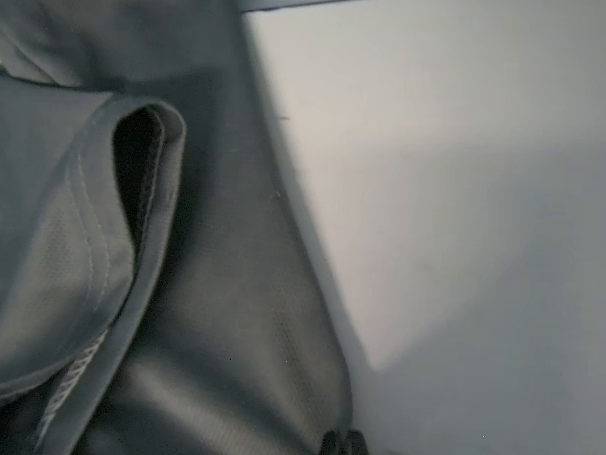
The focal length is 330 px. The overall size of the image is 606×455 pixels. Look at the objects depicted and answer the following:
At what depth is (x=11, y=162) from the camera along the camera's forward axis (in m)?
0.150

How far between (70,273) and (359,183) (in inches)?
3.92

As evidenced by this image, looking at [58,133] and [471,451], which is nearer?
[471,451]

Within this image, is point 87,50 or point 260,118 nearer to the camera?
point 260,118

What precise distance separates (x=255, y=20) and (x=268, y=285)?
0.093 metres

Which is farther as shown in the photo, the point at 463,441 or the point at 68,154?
the point at 68,154

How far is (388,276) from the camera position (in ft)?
0.322

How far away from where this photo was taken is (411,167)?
0.338 ft

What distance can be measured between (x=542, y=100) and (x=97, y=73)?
0.156 m

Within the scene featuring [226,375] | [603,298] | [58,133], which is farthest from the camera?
[58,133]

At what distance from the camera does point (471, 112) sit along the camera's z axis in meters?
0.100

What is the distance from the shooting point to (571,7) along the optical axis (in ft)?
0.318

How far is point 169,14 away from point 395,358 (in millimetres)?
141

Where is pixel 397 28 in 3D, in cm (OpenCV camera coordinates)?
(3.3, -6.3, 11.5)

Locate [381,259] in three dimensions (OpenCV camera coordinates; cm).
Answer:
(2.5, 1.0, 10.0)

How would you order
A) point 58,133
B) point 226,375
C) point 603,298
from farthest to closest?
point 58,133
point 226,375
point 603,298

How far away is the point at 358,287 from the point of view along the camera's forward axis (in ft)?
0.330

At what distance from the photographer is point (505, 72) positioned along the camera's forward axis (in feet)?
0.326

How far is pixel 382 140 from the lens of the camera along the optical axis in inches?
4.25

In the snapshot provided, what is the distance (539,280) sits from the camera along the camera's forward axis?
0.084 meters

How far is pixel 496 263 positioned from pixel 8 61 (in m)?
0.196

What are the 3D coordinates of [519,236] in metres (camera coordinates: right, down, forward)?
(0.062, 0.002, 0.088)

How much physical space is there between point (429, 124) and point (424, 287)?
0.160ft
